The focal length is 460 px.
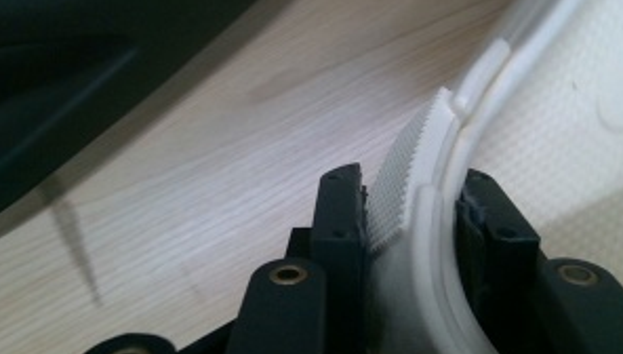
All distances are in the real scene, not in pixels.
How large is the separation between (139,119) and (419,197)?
0.142 metres

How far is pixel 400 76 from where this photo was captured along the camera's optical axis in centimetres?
18.8

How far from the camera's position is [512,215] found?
0.276 ft

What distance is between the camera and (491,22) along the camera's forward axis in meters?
0.188

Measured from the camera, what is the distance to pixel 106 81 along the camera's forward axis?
17.3 cm

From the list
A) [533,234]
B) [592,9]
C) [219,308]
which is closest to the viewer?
[533,234]

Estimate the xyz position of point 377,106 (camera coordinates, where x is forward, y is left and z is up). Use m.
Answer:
(0.187, -0.027, 0.029)

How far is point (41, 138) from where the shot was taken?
0.175m

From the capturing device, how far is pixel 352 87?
0.189m

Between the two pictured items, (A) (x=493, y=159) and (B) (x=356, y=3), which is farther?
(B) (x=356, y=3)

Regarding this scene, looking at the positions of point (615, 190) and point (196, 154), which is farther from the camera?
point (196, 154)

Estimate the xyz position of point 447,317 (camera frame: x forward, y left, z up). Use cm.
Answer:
(8.2, -2.5, -2.6)

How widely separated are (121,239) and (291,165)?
0.073 meters

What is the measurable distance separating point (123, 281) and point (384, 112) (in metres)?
0.123

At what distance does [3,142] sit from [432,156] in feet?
0.516

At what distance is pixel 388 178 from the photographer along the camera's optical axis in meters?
0.106

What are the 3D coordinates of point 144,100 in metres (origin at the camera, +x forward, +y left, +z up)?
(0.194, 0.067, 0.031)

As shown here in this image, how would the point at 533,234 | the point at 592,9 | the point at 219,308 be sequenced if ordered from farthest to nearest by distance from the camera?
the point at 219,308, the point at 592,9, the point at 533,234

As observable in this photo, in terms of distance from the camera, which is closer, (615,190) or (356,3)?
(615,190)

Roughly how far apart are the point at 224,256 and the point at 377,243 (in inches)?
3.96

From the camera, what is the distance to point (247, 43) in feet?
0.645

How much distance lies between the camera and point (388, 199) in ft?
0.326
